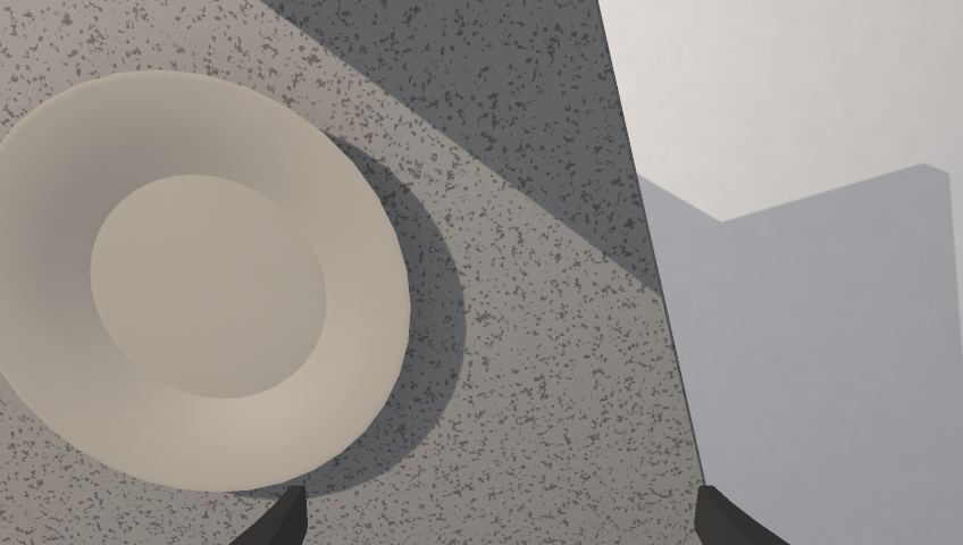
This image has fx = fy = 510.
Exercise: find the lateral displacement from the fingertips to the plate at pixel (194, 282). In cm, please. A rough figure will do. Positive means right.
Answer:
-14
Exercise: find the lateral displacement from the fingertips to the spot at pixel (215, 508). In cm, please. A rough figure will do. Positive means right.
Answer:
-15
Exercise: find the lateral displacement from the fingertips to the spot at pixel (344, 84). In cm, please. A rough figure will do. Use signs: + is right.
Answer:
-6
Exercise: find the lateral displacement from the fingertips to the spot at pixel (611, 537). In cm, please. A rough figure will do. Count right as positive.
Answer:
+7
